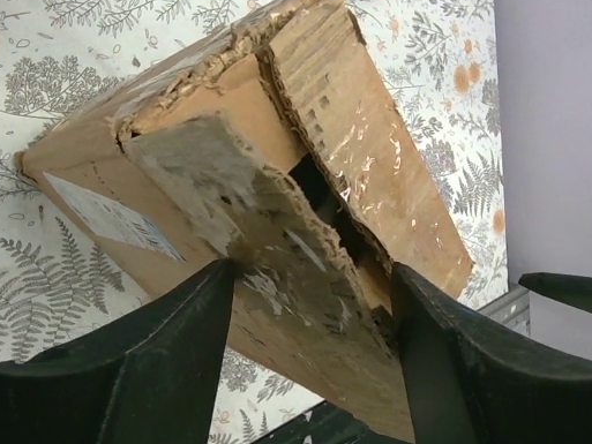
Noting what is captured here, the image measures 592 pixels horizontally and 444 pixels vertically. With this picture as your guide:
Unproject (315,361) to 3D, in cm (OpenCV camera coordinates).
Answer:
(0.8, 5.9, 19.2)

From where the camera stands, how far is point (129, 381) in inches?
2.76

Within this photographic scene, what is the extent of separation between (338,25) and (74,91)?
0.22m

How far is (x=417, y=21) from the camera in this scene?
56.0 cm

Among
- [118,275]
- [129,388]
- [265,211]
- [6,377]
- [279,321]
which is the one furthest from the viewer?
[118,275]

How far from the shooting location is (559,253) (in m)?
0.72

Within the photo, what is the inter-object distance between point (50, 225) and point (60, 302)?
0.176 ft

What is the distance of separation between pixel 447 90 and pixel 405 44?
4.00 inches

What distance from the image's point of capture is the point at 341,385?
0.20 meters

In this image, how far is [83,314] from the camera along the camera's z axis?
0.33 m

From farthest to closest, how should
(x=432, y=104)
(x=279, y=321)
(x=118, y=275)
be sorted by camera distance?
(x=432, y=104), (x=118, y=275), (x=279, y=321)

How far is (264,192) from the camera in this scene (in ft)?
0.38

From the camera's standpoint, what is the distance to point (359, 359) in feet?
0.53

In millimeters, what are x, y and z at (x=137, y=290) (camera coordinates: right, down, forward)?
(-120, 52, 350)

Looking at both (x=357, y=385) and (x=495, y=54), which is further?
(x=495, y=54)

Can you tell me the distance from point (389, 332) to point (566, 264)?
2.338 feet

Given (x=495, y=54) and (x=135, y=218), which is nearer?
(x=135, y=218)

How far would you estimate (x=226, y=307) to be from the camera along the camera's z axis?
0.465 feet

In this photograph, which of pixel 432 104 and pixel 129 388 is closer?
pixel 129 388

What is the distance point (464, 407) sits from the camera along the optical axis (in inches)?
2.95

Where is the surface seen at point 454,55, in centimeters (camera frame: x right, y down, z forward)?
(22.1, -23.2, 61.8)

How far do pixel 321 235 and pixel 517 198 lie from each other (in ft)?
2.44

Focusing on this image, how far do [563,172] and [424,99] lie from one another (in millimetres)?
296
